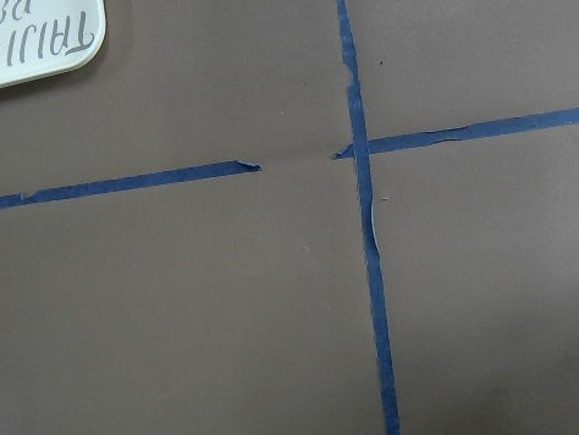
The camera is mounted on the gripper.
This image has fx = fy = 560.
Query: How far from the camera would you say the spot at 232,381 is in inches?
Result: 16.0
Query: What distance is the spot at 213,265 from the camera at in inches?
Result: 16.3
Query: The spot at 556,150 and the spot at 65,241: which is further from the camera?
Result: spot at 65,241
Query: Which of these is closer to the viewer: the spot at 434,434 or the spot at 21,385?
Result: spot at 434,434
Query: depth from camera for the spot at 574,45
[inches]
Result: 14.4
